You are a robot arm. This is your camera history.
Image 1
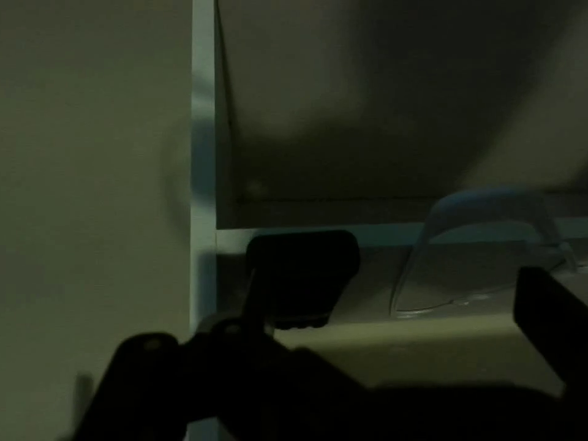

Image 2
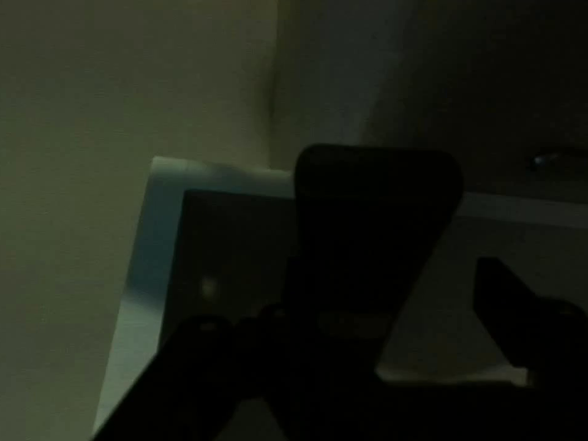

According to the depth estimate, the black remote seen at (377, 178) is 13 cm from the camera.
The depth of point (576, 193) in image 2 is 18 cm.
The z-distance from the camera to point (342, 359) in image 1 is 60 cm.
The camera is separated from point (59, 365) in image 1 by 58 cm.
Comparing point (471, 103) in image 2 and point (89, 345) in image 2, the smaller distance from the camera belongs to point (471, 103) in image 2.
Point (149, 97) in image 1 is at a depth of 67 cm.
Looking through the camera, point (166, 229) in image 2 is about 16 cm away.
